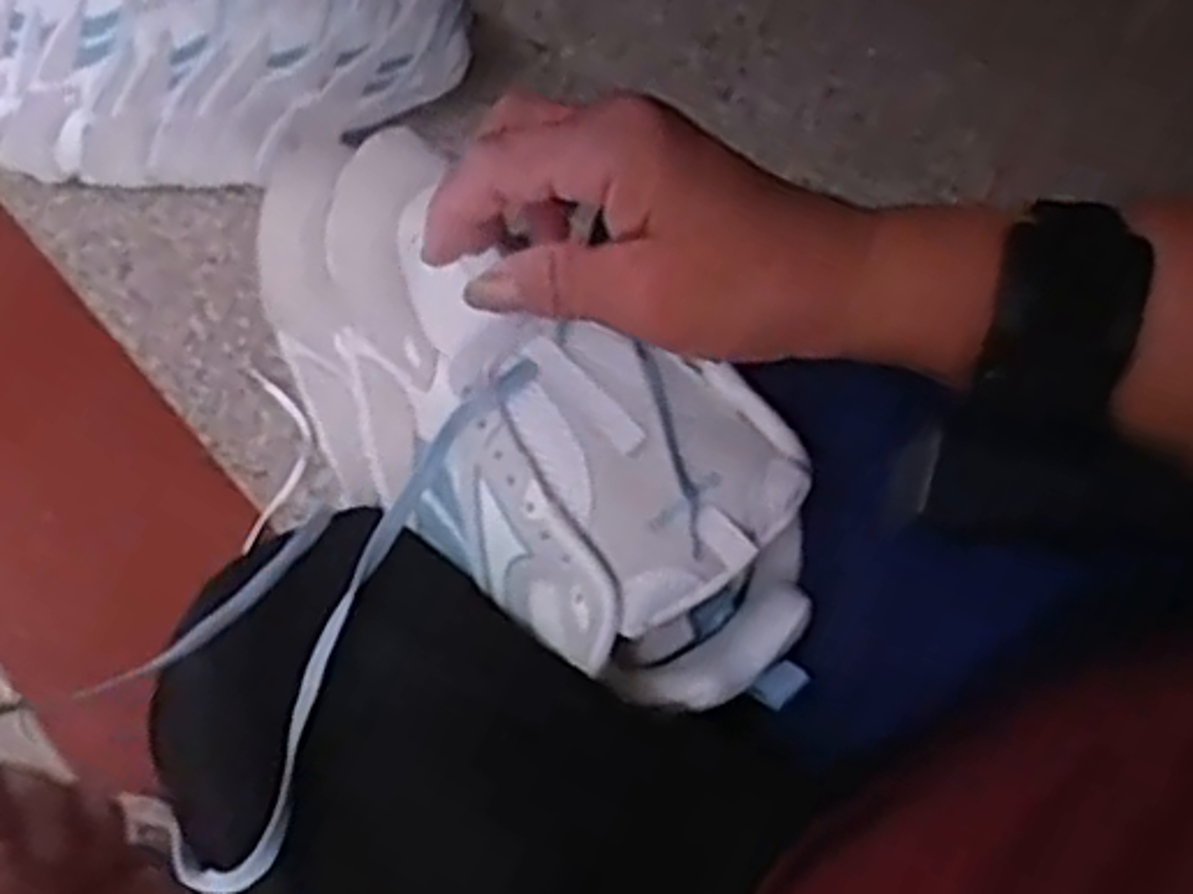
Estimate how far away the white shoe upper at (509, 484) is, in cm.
48.7
